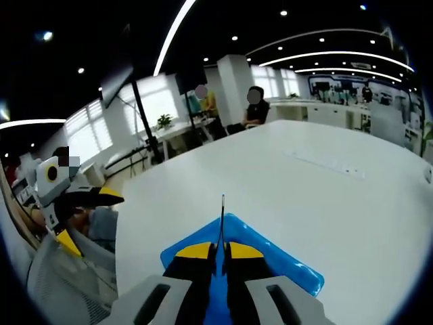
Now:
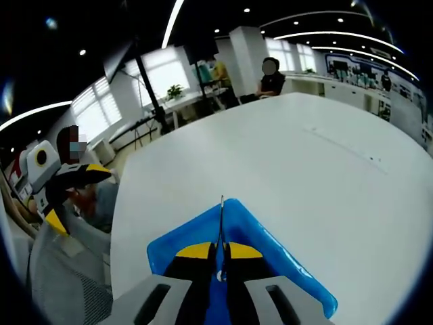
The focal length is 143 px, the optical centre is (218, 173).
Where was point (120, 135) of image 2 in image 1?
[116, 161]
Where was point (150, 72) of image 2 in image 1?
[142, 99]
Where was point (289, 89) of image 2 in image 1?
[274, 116]
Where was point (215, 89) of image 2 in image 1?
[203, 119]
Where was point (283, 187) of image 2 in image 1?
[272, 203]
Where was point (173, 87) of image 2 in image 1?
[163, 117]
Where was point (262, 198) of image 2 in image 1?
[255, 213]
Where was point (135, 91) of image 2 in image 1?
[127, 117]
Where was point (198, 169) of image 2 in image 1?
[196, 193]
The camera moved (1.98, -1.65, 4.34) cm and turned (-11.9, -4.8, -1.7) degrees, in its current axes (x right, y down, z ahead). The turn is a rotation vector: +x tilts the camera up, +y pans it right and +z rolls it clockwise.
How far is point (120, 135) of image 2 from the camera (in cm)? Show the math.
Same point in image 1: (116, 161)
Lens distortion: too large to triangulate
Depth by eye ≈ 59.5 cm
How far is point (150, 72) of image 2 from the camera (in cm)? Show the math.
Same point in image 1: (142, 99)
Lens distortion: too large to triangulate
Depth by eye ≈ 283.9 cm
